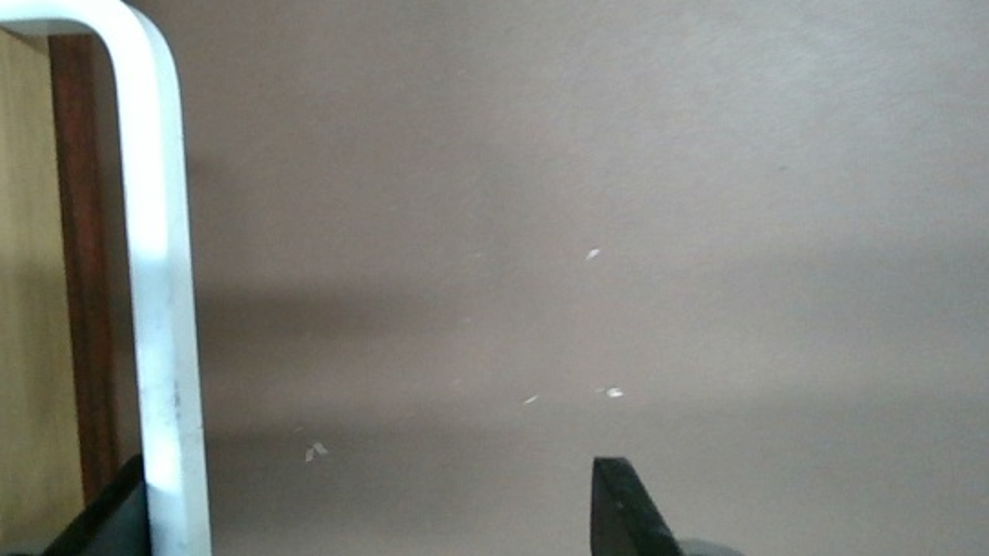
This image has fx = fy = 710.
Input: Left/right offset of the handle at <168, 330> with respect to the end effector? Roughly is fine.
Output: 4 cm to the left.
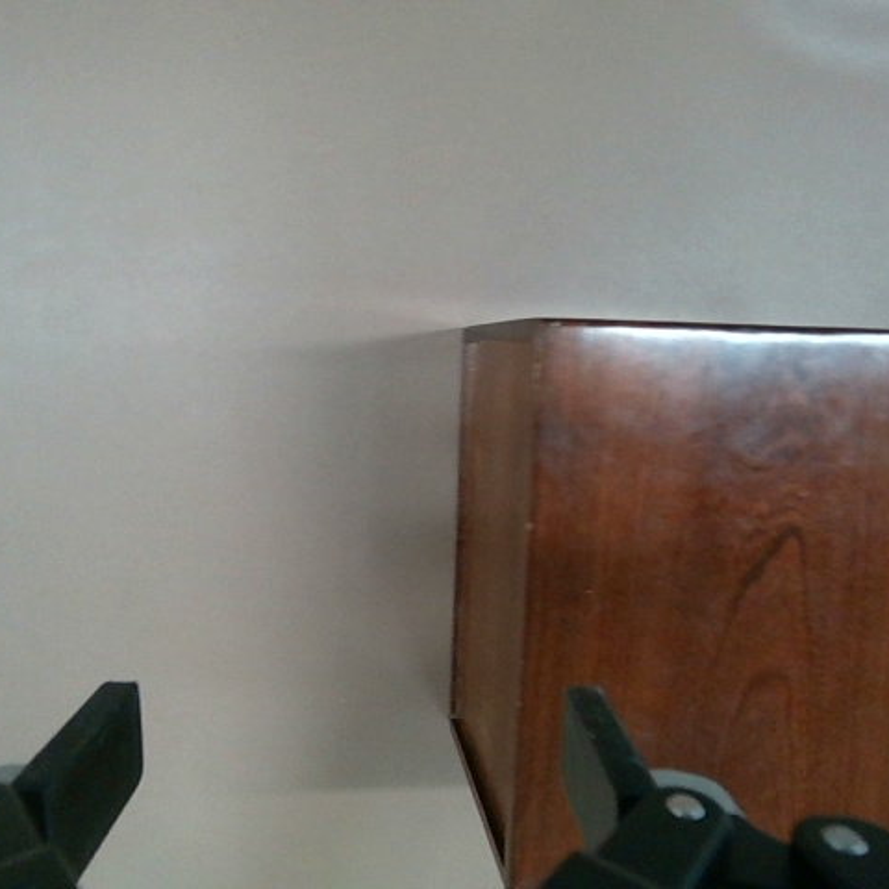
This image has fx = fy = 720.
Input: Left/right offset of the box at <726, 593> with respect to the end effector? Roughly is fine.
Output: 20 cm to the right.
